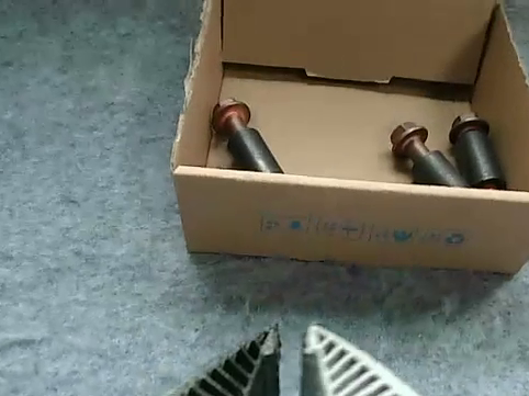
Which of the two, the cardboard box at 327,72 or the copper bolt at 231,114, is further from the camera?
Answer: Given the cardboard box at 327,72 and the copper bolt at 231,114, the farther one from the lens is the cardboard box.
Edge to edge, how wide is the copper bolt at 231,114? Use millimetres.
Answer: A gripper closing on the copper bolt at 231,114 needs an opening of about 18 millimetres.
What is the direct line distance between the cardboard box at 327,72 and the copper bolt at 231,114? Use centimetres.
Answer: In the real scene, the cardboard box at 327,72 and the copper bolt at 231,114 are separated by 7.5 centimetres, point to point.
